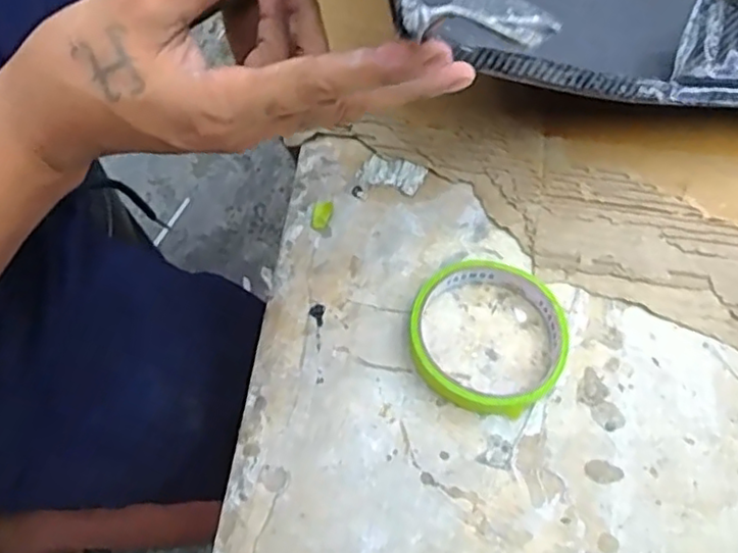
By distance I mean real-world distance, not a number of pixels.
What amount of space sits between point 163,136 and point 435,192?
0.209 meters

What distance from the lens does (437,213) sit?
1.387ft

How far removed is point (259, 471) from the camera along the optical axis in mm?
350

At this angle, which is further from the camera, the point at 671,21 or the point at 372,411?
the point at 671,21

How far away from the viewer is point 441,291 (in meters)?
0.394

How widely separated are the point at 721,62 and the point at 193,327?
0.366 metres

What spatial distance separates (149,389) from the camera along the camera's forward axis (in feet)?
1.358

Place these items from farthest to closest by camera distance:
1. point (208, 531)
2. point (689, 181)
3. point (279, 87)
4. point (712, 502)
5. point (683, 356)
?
point (208, 531), point (689, 181), point (683, 356), point (712, 502), point (279, 87)

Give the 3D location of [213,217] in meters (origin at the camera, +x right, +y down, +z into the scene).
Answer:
(-0.242, -0.092, 1.039)

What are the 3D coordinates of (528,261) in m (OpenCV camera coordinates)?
(0.099, -0.009, 0.406)

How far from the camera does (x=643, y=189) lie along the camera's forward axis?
42.1 cm

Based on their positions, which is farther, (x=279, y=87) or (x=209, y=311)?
(x=209, y=311)

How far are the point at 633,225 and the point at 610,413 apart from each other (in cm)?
12.2

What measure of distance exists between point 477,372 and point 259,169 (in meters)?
0.766

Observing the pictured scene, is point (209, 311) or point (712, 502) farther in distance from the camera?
point (209, 311)

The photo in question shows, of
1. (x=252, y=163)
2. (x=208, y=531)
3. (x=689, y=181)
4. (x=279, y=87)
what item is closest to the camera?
(x=279, y=87)

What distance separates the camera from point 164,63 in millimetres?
250

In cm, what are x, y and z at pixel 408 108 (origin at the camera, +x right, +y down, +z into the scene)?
(2.7, -11.2, 44.1)

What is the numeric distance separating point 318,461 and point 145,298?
169 mm

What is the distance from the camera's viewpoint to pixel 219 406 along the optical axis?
42.8 cm

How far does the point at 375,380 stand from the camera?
372 millimetres

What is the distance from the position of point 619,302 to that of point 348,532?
206mm

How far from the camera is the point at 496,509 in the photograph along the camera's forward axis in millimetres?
343
